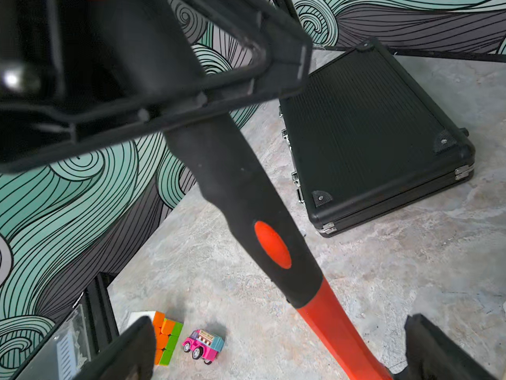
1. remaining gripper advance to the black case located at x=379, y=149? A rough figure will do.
The black case located at x=379, y=149 is 28 cm ahead.
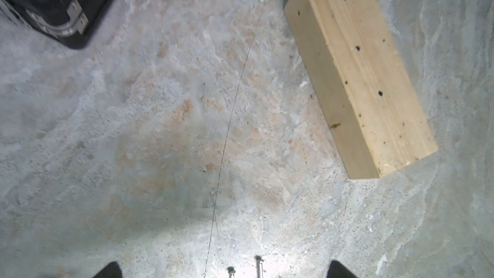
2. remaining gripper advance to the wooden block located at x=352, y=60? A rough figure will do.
The wooden block located at x=352, y=60 is 15 cm ahead.
